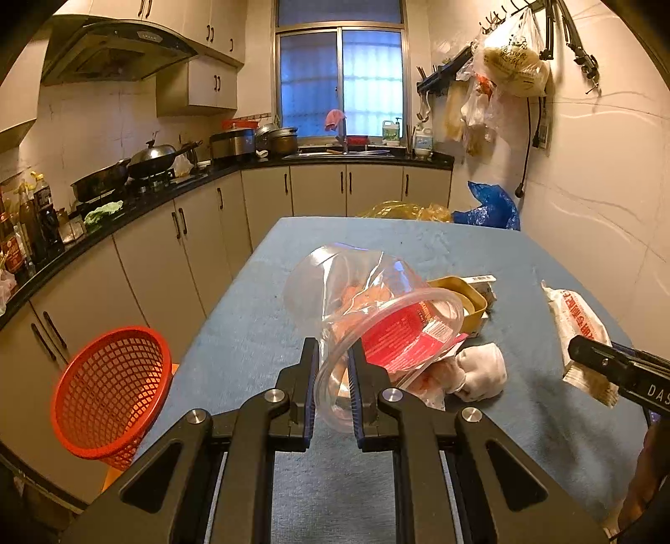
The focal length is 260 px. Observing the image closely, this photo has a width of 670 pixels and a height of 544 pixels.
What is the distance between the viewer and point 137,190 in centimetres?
86.0

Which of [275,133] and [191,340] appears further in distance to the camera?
[275,133]

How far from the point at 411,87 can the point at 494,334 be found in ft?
7.100

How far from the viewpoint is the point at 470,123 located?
90.9cm

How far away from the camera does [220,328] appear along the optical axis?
29.4 cm

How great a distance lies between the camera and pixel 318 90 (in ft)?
5.950

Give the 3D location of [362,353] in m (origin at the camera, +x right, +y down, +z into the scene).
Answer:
(0.012, 0.031, 0.103)

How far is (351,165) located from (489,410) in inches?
61.97

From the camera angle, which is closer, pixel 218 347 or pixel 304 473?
pixel 304 473

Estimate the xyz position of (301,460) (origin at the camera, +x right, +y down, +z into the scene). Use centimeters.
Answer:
(-2.5, 14.2, 16.3)

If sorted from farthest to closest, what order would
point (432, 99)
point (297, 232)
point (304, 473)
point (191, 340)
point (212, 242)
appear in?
point (432, 99) > point (212, 242) > point (191, 340) > point (297, 232) > point (304, 473)

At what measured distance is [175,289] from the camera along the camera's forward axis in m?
1.009

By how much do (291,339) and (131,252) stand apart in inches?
32.61

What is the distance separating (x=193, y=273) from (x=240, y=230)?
1.958 ft

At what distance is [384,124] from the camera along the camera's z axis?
1836 millimetres

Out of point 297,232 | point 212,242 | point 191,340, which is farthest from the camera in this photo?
point 212,242

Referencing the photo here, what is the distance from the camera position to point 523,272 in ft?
1.344

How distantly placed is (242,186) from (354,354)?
177.7 centimetres

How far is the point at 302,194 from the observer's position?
64.70 inches

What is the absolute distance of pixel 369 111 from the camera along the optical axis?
6.219 feet

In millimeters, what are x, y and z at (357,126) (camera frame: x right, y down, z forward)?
(210, -1338, 1978)

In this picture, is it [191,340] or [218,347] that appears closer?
[218,347]

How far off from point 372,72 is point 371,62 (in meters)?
0.109
